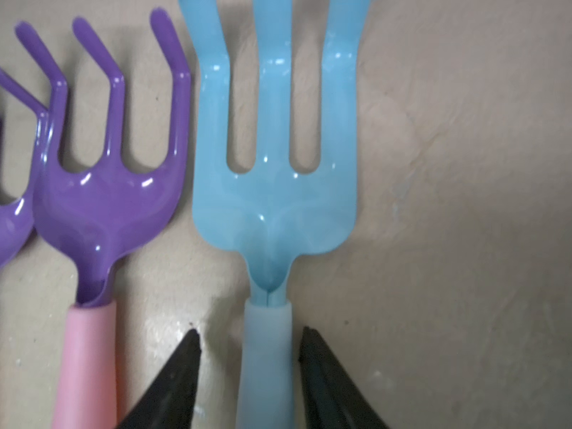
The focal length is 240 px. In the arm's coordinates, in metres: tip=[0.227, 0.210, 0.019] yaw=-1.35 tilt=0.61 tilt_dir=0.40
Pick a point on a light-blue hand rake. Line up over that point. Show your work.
Light-blue hand rake: at (274, 213)
Going straight down, the gripper lands at: (254, 350)
Error right in the picture ~ 0.008 m
Error up in the picture ~ 0.050 m
Picture right, in the arm's axes = (cos(yaw), sin(yaw)) = (cos(-1.35), sin(-1.35)) = (0.219, -0.976)
Picture up, in the arm's axes = (-sin(yaw), cos(yaw)) = (0.976, 0.219)
Move = error right * picture right + error up * picture up = 0.008 * (0.219, -0.976) + 0.050 * (0.976, 0.219) = (0.051, 0.003) m
Goal = tip + move = (0.227, 0.210) + (0.051, 0.003) = (0.278, 0.213) m
Length of the move = sqrt(0.051**2 + 0.003**2) = 0.051 m
Lined up before moving (within 0.02 m)? 0.051 >= 0.02, so no
